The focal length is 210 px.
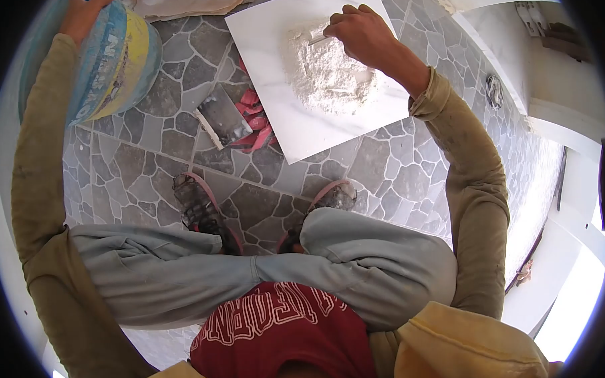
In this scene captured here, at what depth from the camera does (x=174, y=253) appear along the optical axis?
29.8cm

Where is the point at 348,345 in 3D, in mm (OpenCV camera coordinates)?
(45, 153, 155)

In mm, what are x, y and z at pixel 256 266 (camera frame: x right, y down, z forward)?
(-97, 163, 406)

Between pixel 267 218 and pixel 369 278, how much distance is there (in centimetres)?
39.2

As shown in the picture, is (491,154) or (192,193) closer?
(491,154)

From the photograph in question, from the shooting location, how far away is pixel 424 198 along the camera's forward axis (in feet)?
2.098

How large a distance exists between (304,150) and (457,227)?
36.4 centimetres

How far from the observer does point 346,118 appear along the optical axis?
0.468m

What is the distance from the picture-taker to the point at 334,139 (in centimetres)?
48.6

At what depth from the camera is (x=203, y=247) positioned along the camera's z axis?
0.374 metres

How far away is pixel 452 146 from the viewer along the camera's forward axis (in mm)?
235

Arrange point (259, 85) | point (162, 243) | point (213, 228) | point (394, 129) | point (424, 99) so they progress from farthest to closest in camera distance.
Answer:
point (394, 129) → point (213, 228) → point (259, 85) → point (162, 243) → point (424, 99)

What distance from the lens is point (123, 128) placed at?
1.296 ft

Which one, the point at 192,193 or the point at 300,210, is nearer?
the point at 192,193

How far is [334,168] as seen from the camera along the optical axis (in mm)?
543

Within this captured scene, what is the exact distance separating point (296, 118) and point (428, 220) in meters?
0.615

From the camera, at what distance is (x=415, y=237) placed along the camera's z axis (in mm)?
230

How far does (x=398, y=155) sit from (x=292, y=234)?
380 mm

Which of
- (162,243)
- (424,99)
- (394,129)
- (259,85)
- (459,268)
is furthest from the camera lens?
(394,129)

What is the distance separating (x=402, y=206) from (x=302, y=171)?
36.5cm

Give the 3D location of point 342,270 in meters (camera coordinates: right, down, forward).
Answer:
(0.055, 0.114, 0.269)

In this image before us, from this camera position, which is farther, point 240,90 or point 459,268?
point 240,90

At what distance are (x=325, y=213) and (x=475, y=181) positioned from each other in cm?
28.3
